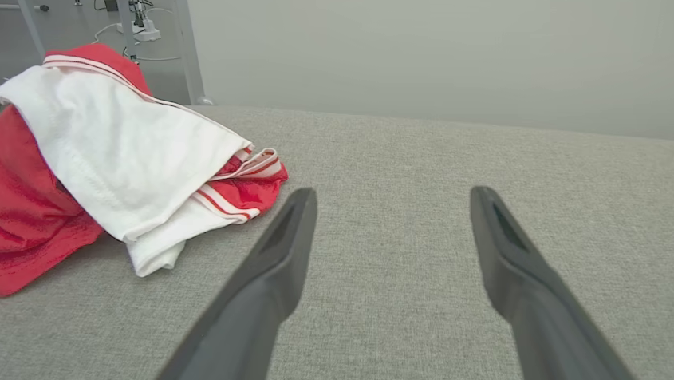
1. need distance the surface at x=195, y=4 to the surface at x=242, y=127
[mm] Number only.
339
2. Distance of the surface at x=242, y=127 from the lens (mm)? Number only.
417
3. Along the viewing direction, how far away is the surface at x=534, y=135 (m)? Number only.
0.425
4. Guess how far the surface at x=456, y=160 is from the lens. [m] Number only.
0.360
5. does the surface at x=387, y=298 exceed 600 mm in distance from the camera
no
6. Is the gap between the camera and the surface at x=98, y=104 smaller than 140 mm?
no
